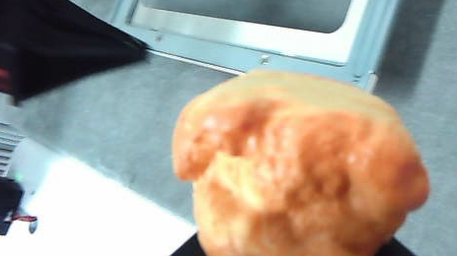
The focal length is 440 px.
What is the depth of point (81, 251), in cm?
43.3
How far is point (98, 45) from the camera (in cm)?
30.0
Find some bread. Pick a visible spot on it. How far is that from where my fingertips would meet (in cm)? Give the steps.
Where the fingertips would meet: at (291, 217), depth ≈ 12.3 cm
Bread: at (296, 191), depth ≈ 7.6 cm
Ahead = object depth - fingertip depth = 7.6 - 12.3 = -4.7 cm
Right of the fingertips ≈ 0.0 cm
Down from the fingertips ≈ -1.6 cm
Straight-line distance = √(ahead² + right² + down²) = √((-4.7)² + 0.0² + (-1.6)²) = 5.0 cm
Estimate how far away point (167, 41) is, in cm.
41.8
